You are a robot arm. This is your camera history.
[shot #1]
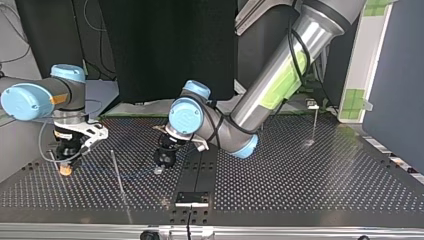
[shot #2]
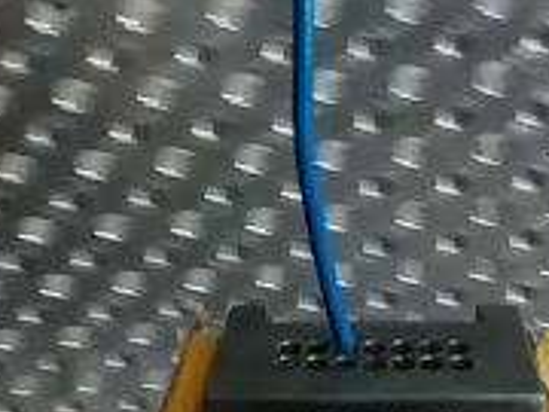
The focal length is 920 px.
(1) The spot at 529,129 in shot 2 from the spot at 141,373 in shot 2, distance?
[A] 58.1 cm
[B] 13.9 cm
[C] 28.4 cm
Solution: [B]
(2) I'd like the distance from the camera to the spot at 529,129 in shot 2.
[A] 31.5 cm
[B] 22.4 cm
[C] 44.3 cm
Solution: [B]
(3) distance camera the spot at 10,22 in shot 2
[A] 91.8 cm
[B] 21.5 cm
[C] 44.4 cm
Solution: [B]
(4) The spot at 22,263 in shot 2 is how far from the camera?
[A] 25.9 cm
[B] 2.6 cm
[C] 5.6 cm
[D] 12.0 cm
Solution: [A]
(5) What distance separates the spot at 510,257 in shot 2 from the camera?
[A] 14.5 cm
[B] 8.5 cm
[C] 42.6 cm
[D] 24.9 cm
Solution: [D]
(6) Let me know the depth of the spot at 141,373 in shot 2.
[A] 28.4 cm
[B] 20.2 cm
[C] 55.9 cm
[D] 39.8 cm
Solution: [A]
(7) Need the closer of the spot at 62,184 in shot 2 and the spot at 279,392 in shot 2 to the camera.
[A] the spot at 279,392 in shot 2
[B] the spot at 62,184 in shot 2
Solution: [A]
